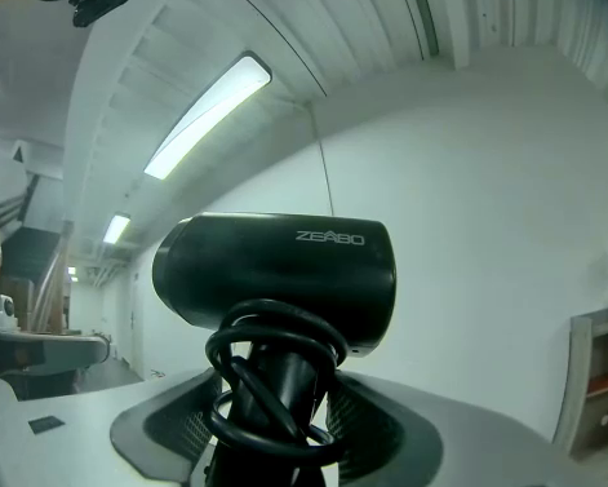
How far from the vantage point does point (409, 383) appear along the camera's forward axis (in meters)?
0.65

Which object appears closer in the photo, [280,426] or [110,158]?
[280,426]

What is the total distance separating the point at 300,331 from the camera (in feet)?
0.27

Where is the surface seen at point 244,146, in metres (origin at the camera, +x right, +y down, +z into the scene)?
(-0.501, -0.870, 1.611)

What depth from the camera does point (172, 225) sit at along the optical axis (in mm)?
2044

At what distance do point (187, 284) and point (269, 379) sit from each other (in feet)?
0.20

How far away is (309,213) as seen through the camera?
1107 mm

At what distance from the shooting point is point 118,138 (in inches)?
44.46

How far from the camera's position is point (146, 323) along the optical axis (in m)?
2.00

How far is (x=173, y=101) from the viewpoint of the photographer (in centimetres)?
106.6

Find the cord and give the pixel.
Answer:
(263, 394)

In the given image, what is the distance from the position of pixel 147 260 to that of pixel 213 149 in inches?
76.56

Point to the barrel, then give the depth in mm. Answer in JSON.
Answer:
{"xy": [275, 271], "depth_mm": 92}

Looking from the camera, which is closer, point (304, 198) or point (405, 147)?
point (405, 147)

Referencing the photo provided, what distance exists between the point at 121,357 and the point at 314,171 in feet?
16.15

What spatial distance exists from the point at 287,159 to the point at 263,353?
1.38 metres

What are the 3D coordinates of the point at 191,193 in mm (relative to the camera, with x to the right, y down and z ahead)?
(-1226, -592, 1944)

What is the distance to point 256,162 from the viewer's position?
1.47 m

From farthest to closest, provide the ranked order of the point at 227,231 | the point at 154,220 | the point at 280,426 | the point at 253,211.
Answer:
the point at 154,220, the point at 253,211, the point at 227,231, the point at 280,426
